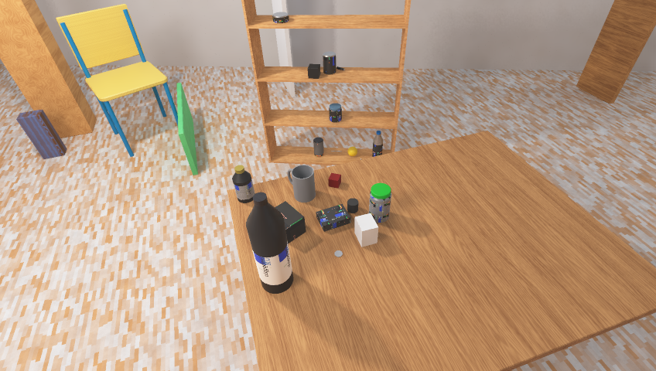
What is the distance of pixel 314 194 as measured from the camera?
4.041ft

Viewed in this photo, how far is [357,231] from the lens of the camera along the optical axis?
1085 mm

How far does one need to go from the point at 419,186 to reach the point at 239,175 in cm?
60.9

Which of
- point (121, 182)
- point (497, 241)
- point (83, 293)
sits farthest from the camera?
point (121, 182)

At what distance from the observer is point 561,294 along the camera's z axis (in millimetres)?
940

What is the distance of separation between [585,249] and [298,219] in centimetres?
82.5

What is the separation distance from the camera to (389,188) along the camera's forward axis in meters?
1.087

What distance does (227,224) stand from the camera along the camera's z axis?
6.771ft

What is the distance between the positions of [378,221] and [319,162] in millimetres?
1353

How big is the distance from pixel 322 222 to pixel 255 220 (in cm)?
34.1

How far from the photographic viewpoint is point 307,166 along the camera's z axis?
1208mm

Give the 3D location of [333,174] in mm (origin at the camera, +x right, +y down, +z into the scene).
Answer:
(20, -39, 1276)

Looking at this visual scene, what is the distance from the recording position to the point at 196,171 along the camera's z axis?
238.6cm

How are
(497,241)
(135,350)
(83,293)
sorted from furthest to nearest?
(83,293) > (135,350) > (497,241)

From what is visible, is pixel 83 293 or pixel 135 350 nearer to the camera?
pixel 135 350

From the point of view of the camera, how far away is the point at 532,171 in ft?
4.291

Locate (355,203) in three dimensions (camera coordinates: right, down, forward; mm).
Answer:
(87, 58, 1164)

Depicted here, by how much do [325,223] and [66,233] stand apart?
1743mm

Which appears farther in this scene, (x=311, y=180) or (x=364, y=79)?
(x=364, y=79)

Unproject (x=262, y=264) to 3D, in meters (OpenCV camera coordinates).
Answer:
(-0.159, 0.193, 0.889)

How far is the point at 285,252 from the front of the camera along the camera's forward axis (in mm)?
893

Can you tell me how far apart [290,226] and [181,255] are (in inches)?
43.45
